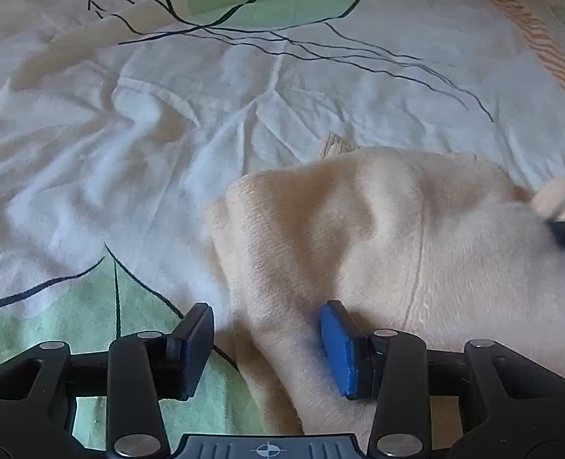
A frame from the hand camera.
- Verify: point (146,346) has smaller depth from the camera than point (531,73).
[A] Yes
[B] No
- [A] Yes
- What distance is there between point (162,12) and point (146,346)?
[A] 19 centimetres
[B] 32 centimetres
- [B] 32 centimetres
- Compute the norm of the vector from point (531,73) to point (488,310).
[A] 131 centimetres
[B] 60 centimetres
[C] 40 centimetres
[D] 88 centimetres
- [C] 40 centimetres
- How far is it from point (147,73) over to point (412,40)?
[A] 63 centimetres
[B] 100 centimetres
[C] 25 centimetres
[D] 40 centimetres
- [C] 25 centimetres
